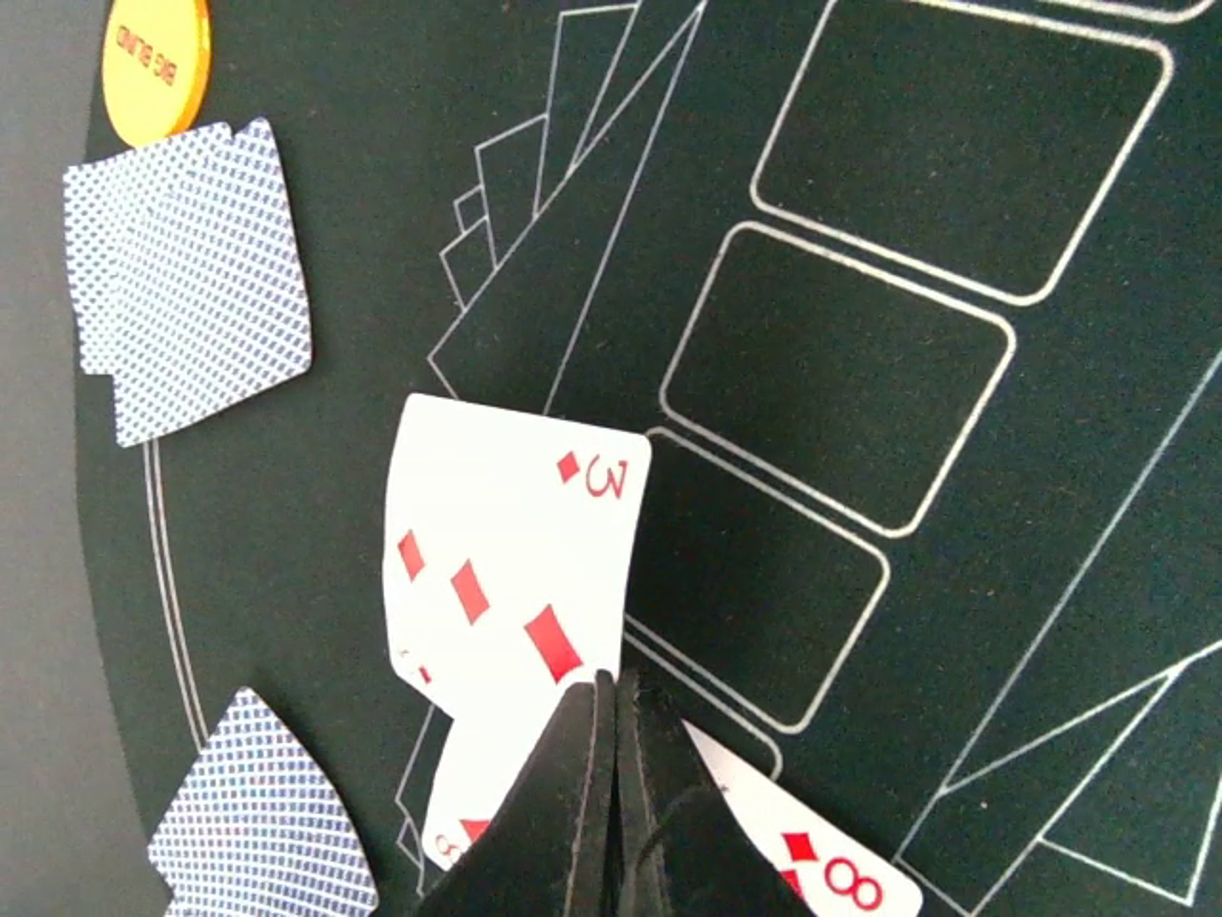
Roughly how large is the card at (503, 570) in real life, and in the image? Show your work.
Actual size ≈ 4.9 cm
Opposite edges: (482, 708), (527, 415)
Size in pixels = sqrt((527 - 482)^2 + (708 - 415)^2) = 296 px
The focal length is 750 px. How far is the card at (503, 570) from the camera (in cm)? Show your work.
Distance from the camera = focal length * actual size / size in pixels = 750 * 4.9 / 296 = 12.4 cm
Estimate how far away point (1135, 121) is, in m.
0.09
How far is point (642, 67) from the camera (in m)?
0.12
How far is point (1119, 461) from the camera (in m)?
0.09
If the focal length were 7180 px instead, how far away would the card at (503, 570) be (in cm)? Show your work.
Distance from the camera = focal length * actual size / size in pixels = 7180 * 4.9 / 296 = 118.9 cm
